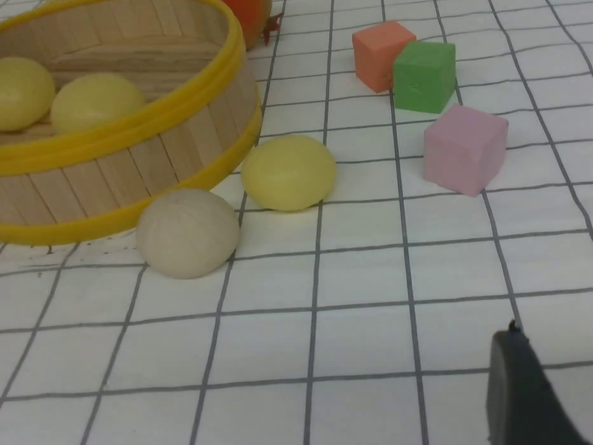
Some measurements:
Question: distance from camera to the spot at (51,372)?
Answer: 28.5 centimeters

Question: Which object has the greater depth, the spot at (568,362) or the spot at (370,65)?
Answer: the spot at (370,65)

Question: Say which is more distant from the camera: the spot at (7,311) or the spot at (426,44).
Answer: the spot at (426,44)

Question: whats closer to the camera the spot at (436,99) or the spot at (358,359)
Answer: the spot at (358,359)

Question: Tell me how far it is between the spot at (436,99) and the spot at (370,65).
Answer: 5.9 centimeters

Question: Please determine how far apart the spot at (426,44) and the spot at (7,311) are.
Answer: 29.9 centimeters

